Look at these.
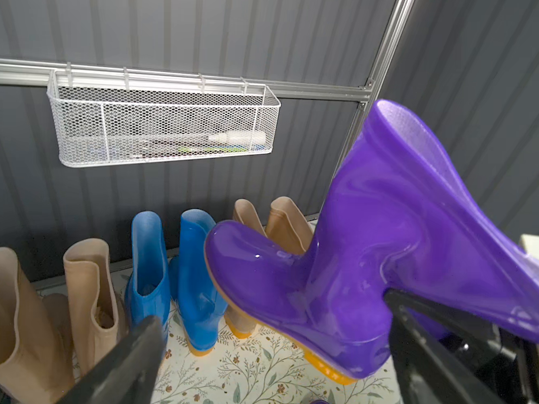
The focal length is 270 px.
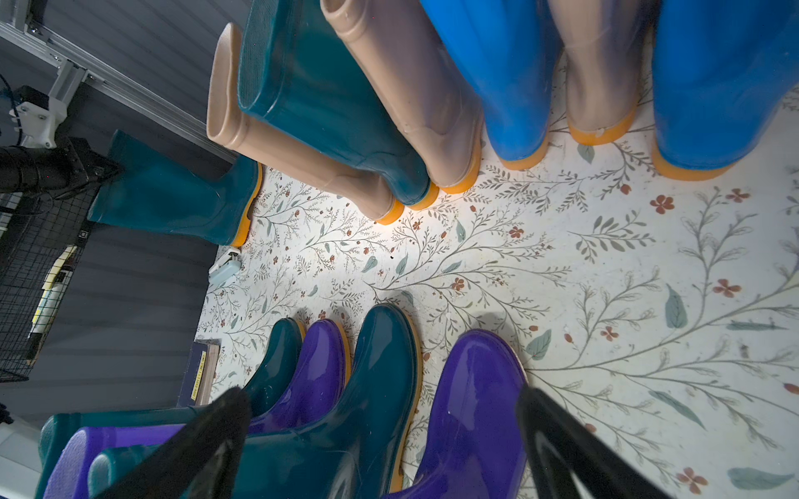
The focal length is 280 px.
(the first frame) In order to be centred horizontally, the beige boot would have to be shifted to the right.
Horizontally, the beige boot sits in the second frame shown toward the left.
